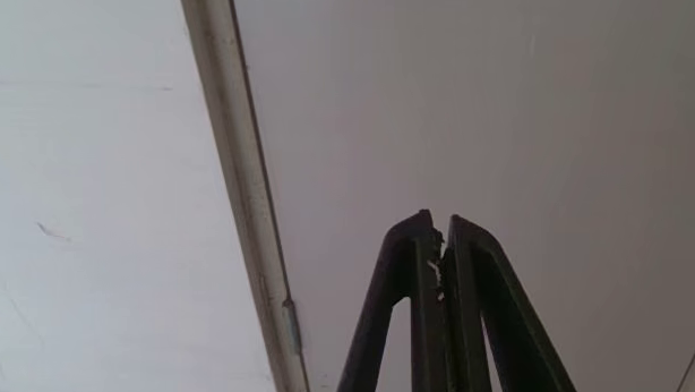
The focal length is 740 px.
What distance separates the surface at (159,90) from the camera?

Roughly 68.1 centimetres

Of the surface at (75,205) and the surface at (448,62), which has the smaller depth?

The surface at (448,62)

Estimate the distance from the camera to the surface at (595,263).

Roughly 77.9 centimetres

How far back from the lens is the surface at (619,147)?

Roughly 67.8 centimetres

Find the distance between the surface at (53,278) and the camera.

Roughly 88.4 centimetres

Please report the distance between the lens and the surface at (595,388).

Roughly 91.5 centimetres

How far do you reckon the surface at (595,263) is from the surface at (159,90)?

Roughly 47.6 centimetres

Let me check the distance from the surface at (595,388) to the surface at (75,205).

Roughly 66.2 centimetres

